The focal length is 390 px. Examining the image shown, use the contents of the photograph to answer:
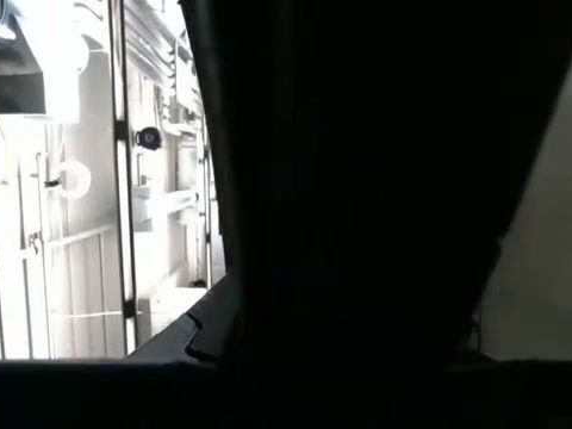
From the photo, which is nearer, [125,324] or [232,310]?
[232,310]

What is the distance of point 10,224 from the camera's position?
2.769 metres

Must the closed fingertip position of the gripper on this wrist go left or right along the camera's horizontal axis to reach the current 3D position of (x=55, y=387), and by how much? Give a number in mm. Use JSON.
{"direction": "left", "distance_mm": 22}

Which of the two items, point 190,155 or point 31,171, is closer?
point 31,171

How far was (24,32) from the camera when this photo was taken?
2.140 meters

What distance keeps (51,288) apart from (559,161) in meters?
3.745

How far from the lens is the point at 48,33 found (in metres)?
2.381

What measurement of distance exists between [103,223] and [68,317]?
0.948 meters

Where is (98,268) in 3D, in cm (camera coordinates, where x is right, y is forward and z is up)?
(-197.1, 387.2, -56.7)

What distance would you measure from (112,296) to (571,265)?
151.65 inches

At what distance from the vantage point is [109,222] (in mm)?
3731

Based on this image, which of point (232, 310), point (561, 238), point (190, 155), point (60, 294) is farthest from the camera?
point (190, 155)

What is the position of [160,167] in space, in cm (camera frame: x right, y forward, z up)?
(-158.7, 472.3, 58.8)

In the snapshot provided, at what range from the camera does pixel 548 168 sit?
2051 mm

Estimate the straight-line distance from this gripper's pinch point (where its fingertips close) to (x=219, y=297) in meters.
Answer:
0.033

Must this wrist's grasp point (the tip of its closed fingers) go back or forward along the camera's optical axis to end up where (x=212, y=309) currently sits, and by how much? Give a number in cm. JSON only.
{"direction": "back", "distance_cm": 3.5}

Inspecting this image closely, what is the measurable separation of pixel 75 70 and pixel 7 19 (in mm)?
649

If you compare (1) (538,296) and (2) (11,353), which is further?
(2) (11,353)

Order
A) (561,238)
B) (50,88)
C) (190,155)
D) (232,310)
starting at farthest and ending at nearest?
(190,155), (50,88), (561,238), (232,310)

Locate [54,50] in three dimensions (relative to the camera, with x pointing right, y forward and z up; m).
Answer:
(-1.548, 2.439, 1.092)

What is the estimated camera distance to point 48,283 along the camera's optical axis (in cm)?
318.6

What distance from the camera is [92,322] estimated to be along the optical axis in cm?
385.2

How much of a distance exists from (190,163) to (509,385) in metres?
5.194

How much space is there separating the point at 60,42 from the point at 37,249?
1.687m

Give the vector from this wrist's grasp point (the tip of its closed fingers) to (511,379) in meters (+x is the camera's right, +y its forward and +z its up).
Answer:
(0.021, -0.071, 0.004)

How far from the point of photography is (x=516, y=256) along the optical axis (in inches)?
90.66

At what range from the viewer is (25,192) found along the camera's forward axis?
2.988 metres
